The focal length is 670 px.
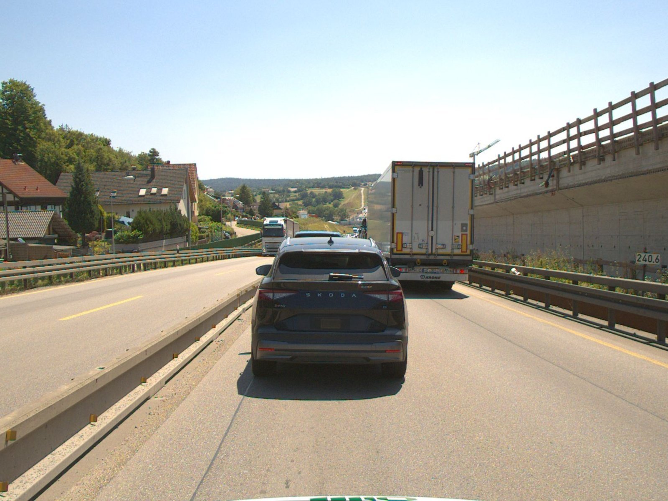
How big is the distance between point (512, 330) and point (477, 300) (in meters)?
6.49

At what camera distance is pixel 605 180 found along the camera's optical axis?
21.8 meters

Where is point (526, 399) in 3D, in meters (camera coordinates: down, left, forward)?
(1.43, -1.94, 6.84)

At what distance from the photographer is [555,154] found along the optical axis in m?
26.0

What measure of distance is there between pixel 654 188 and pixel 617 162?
1486 mm

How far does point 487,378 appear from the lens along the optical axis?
8004 mm

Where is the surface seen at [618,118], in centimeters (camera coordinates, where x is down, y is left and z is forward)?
(-378, -852, 2028)

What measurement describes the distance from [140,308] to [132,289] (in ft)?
22.1

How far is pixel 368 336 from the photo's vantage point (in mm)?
6944

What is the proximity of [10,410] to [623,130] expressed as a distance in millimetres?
18579

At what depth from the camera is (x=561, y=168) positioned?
84.5 ft

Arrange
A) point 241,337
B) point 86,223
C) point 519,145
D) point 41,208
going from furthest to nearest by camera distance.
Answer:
point 41,208 → point 86,223 → point 519,145 → point 241,337

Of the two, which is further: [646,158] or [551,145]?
[551,145]

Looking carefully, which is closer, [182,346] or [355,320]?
[355,320]

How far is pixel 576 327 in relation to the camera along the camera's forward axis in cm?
1318

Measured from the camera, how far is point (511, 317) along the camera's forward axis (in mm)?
14773

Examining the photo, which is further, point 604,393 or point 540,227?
point 540,227

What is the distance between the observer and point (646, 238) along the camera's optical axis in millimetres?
21260

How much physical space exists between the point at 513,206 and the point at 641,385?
1082 inches

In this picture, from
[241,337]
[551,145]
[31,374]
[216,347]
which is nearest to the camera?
[31,374]

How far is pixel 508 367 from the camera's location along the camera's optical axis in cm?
870

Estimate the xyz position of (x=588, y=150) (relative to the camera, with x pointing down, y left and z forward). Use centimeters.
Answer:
(-327, -869, 2308)

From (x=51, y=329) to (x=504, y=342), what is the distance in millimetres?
8022
